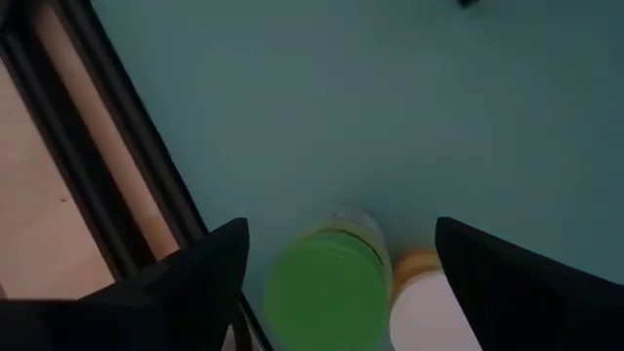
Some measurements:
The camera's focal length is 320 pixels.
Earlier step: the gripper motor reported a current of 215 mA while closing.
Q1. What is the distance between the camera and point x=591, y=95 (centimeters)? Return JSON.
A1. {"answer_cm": 17.8}

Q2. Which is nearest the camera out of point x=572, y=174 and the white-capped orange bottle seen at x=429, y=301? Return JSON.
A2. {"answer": "white-capped orange bottle seen at x=429, y=301"}

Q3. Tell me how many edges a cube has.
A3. A cube has twelve edges.

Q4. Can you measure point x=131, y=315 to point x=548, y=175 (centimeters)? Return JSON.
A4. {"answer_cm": 21.2}

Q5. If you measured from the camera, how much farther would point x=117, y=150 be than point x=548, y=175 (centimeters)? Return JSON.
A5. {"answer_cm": 3.8}

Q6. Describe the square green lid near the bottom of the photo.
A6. The green lid near the bottom is round, not square.

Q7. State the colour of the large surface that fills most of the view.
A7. The large surface is a muted blue-green.

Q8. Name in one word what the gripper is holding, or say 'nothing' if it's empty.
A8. Nothing

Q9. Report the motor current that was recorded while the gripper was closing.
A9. 215 mA

